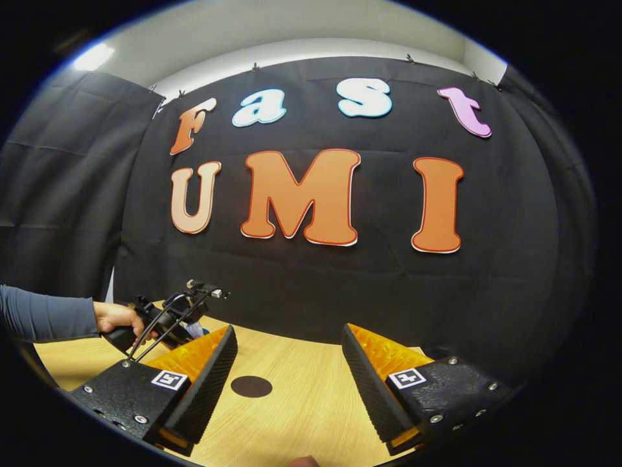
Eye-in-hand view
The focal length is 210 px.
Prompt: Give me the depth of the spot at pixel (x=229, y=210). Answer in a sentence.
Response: The spot at pixel (x=229, y=210) lies at roughly 63.2 centimetres from the camera.

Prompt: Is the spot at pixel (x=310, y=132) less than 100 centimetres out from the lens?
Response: Yep

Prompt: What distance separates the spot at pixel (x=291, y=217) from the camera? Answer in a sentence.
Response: The distance from the camera to the spot at pixel (x=291, y=217) comes out to 57.0 centimetres.

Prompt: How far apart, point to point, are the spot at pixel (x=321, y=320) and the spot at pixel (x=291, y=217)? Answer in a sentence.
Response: The distance from the spot at pixel (x=321, y=320) to the spot at pixel (x=291, y=217) is 35.0 centimetres.

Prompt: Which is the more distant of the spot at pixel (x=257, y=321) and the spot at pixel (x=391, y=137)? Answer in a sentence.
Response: Given the spot at pixel (x=257, y=321) and the spot at pixel (x=391, y=137), the farther one from the lens is the spot at pixel (x=257, y=321).

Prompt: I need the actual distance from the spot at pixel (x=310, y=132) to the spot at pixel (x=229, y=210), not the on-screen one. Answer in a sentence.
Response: The actual distance between the spot at pixel (x=310, y=132) and the spot at pixel (x=229, y=210) is close to 38.0 centimetres.

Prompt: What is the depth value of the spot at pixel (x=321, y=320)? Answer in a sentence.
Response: Relative to the camera, the spot at pixel (x=321, y=320) sits at a depth of 55.9 centimetres.

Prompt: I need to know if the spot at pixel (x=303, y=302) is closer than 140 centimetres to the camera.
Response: Yep

